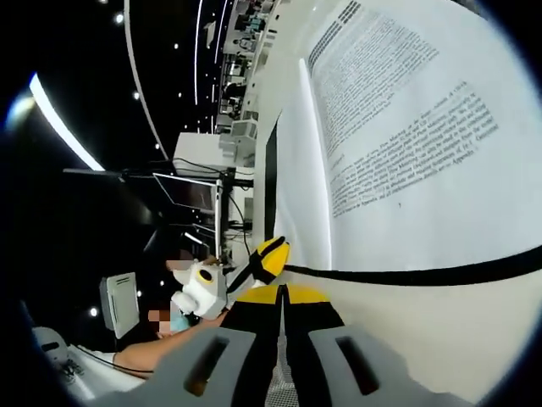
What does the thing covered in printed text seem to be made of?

It seems to be made of white paper.

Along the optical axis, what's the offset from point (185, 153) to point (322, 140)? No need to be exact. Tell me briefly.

That's about -384 cm.

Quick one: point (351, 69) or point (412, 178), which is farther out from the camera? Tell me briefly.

It would be point (351, 69).

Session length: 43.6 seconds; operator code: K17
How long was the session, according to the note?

43.6 seconds

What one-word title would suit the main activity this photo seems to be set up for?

Reading

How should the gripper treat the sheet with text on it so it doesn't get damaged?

Gently, without creasing or tearing

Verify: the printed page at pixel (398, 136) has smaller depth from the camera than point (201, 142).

yes

